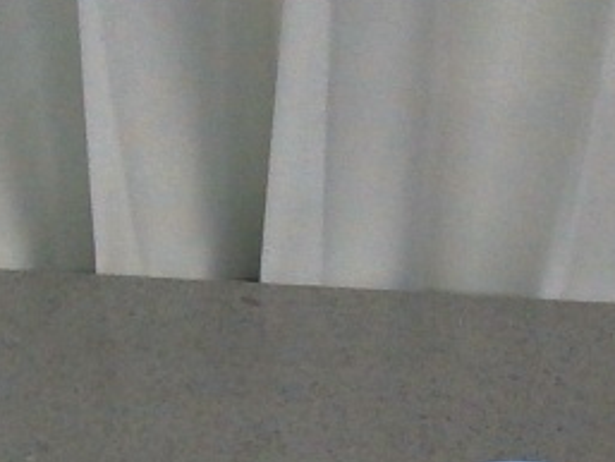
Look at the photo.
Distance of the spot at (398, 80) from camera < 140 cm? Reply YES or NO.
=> YES.
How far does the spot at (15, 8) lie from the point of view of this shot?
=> 66.4 cm.
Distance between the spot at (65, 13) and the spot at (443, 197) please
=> 28.5 cm.
